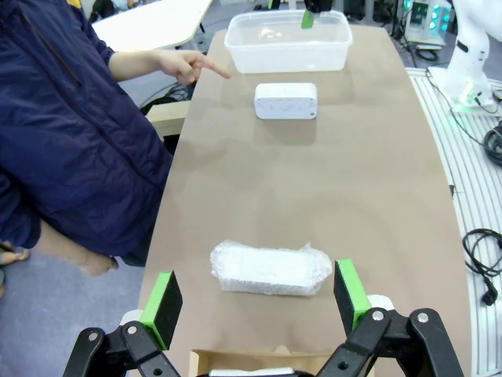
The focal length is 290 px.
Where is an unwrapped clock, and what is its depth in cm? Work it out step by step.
Location: (286, 101)
Edges: (254, 100), (317, 100)
Span in the image = 317 - 254 = 63 px
True span ≈ 13.4 cm
Distance = focal length * true span / span in the image = 290 * 13.4 / 63 = 61.7 cm
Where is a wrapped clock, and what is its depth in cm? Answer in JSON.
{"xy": [271, 269], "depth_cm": 39.2}
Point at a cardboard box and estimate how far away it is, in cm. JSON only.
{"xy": [201, 363], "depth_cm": 34.5}
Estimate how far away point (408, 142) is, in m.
0.556
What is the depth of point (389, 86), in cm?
65.1
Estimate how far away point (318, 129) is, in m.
0.607
